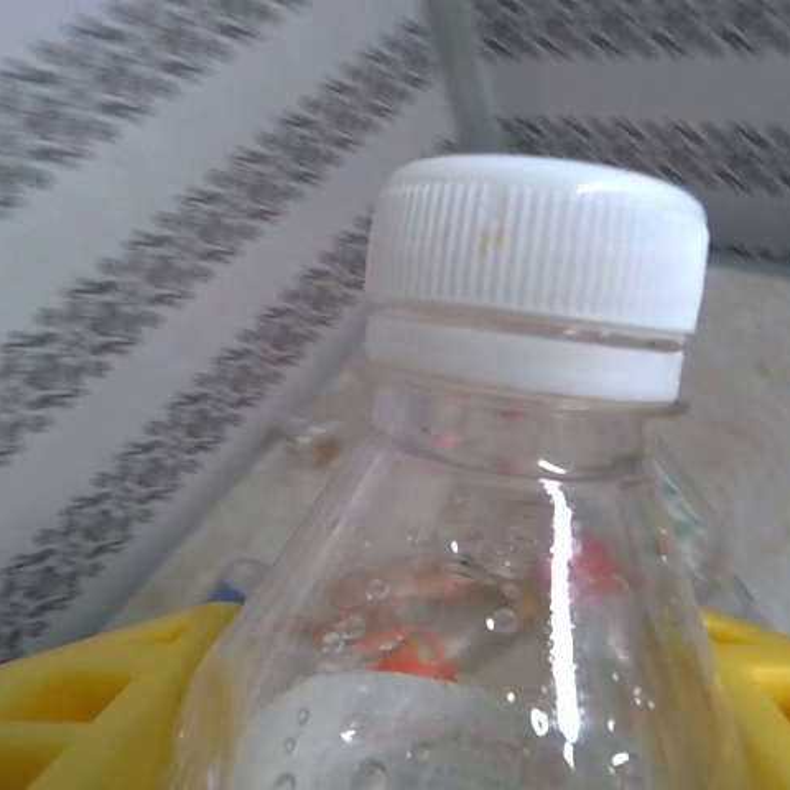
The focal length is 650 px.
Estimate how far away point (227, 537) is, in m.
0.590
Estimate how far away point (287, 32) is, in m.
0.553
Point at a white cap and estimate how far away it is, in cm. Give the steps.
Location: (501, 254)
Edges: (520, 391), (549, 159)
Span in pixels = √((549 − 520)² + (391 − 159)²) = 234 px
Actual span ≈ 2.8 cm
Distance from the camera = focal length × actual span / span in pixels = 650 × 2.8 / 234 = 7.8 cm
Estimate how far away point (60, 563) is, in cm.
53.1
